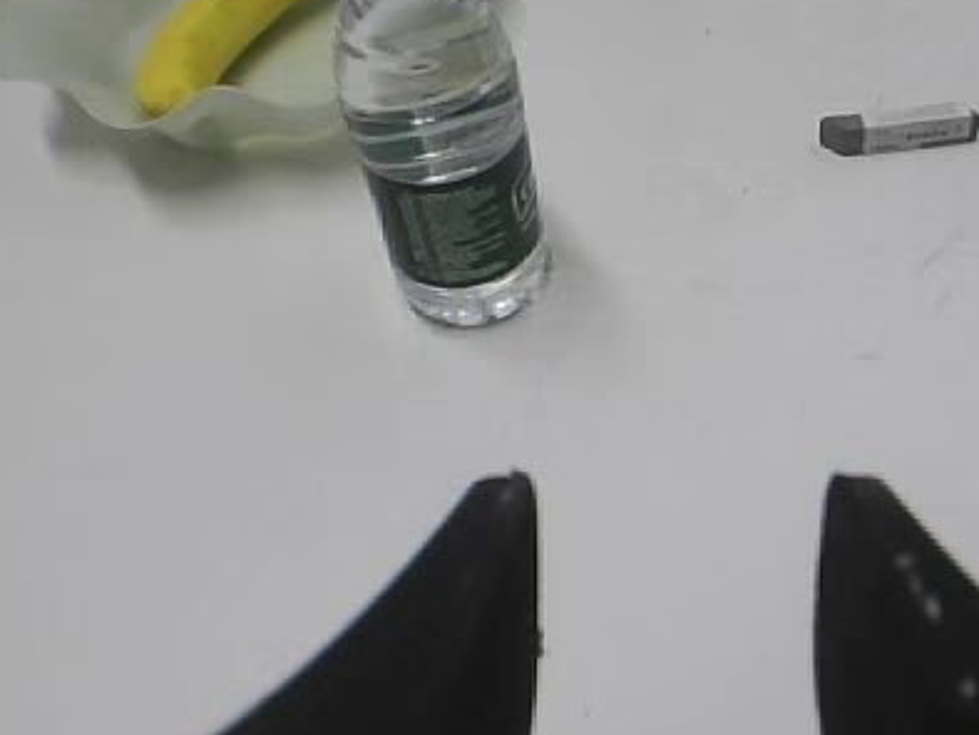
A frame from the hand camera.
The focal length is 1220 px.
Along the direction of approach, how far does the bottle located at 441,120 lie ahead of the tips (inches)? -> 10.6 inches
In this wrist-cam shot, is the bottle located at 441,120 on the left or the right side of the fingers? -> left
